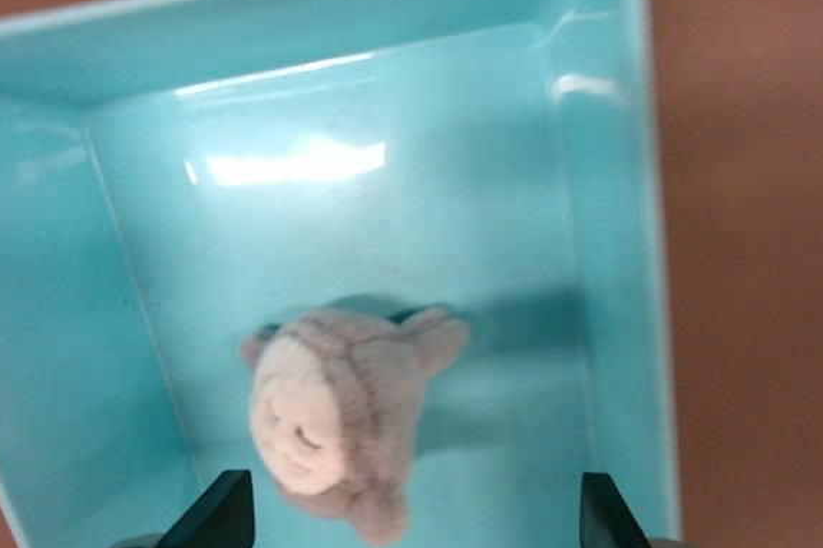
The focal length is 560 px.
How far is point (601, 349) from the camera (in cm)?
25.5
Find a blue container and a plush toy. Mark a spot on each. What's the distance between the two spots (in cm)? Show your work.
Blue container: pixel (387, 126), depth ~ 25.9 cm
Plush toy: pixel (340, 378), depth ~ 22.1 cm
Difference across the image ~ 11.2 cm
Depth difference = 25.9 - 22.1 = 3.8 cm
Straight-line distance = sqrt(difference across the image**2 + depth difference**2) = sqrt(11.2**2 + 3.8**2) = 11.8 cm
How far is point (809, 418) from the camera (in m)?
0.296
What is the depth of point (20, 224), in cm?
22.2
